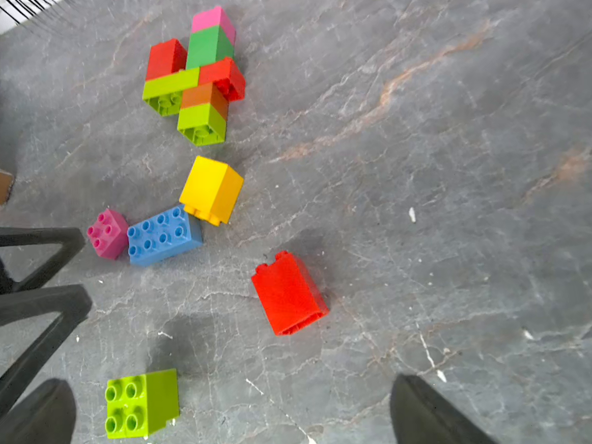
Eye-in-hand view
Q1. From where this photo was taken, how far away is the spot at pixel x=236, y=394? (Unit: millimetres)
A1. I'd say 247 millimetres.

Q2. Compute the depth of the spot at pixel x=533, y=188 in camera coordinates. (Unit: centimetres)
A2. 23.1 centimetres.

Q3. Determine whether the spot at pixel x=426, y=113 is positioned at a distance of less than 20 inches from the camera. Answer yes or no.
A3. Yes

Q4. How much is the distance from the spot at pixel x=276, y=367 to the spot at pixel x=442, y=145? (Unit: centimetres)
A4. Approximately 18.1 centimetres.

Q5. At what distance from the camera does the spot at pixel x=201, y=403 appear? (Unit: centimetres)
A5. Estimated at 25.3 centimetres.

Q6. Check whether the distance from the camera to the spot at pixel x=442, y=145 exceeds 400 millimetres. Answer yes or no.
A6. No

